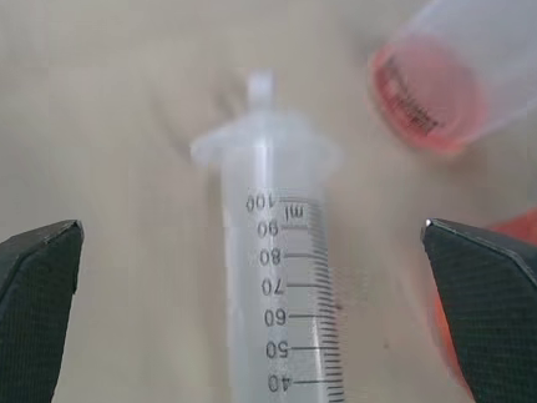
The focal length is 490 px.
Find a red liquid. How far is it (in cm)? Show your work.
Pixel: (441, 122)
Edges: (381, 49), (469, 137)
Apparent size = √((469 - 381)² + (137 - 49)²) = 124 px
Actual size ≈ 5.9 cm
Distance = focal length × actual size / apparent size = 490 × 5.9 / 124 = 23.3 cm
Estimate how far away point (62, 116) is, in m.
0.178
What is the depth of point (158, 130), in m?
0.185
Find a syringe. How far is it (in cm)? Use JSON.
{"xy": [273, 160], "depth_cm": 17.3}
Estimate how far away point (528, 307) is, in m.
0.068
